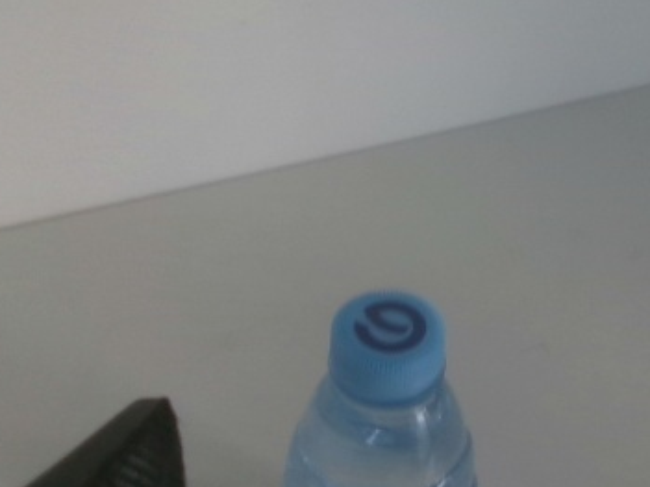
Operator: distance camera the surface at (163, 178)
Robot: 55.5 centimetres
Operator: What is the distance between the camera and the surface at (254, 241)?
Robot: 51.5 centimetres
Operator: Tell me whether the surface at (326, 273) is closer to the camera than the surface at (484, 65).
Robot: yes
